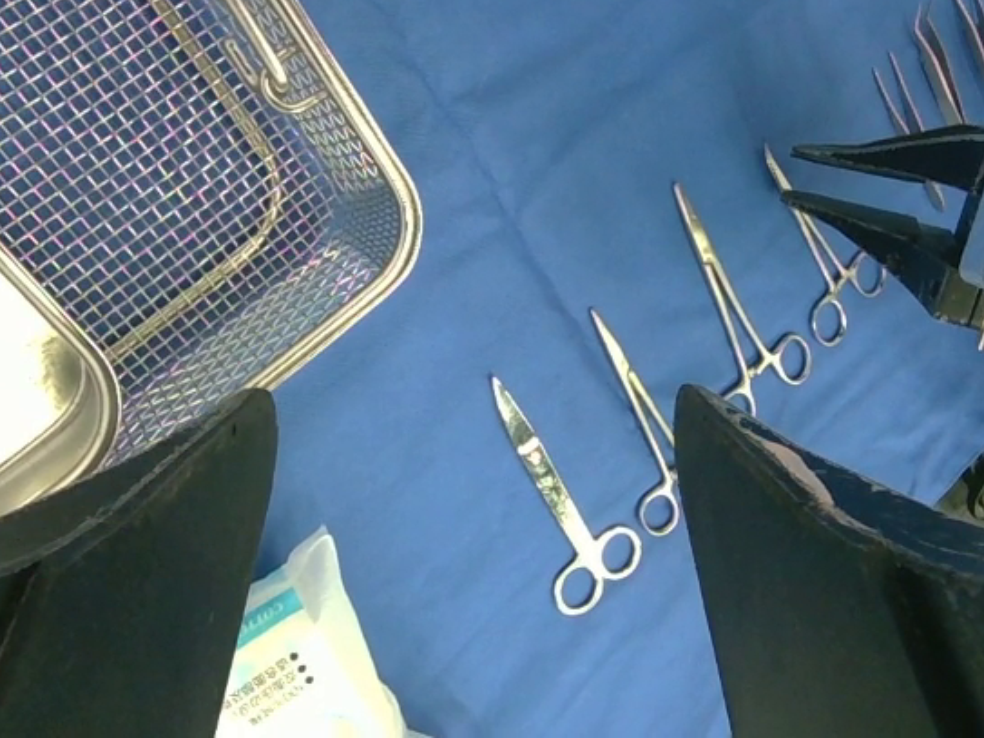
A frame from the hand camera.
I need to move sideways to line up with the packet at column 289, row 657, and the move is 0.066 m left.
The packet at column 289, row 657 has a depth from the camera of 0.273 m.
